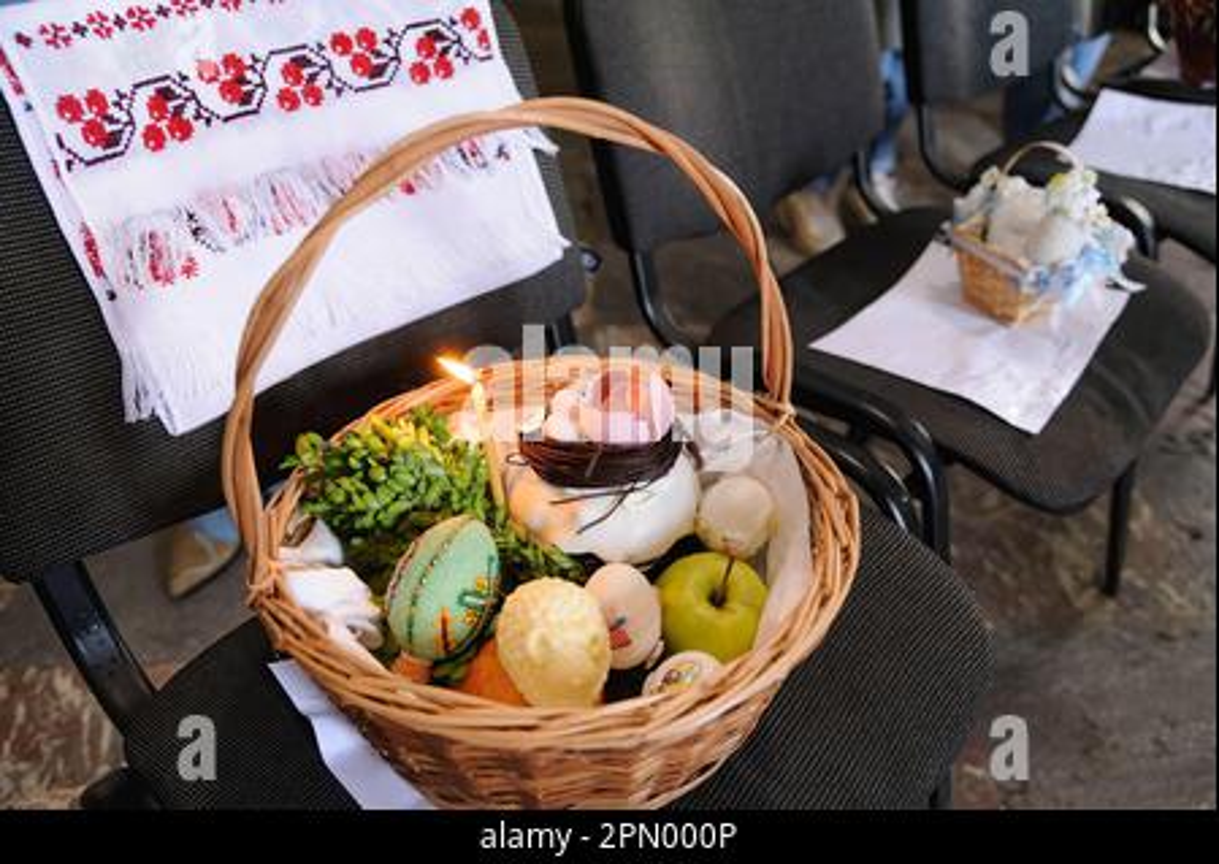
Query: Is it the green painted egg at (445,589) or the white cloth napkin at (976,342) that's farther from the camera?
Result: white cloth napkin
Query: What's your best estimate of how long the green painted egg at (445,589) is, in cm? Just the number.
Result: 8.0
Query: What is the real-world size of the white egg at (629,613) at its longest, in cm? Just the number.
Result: 5.7
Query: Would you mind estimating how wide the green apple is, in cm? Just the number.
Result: 6.2
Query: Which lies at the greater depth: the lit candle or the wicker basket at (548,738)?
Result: lit candle
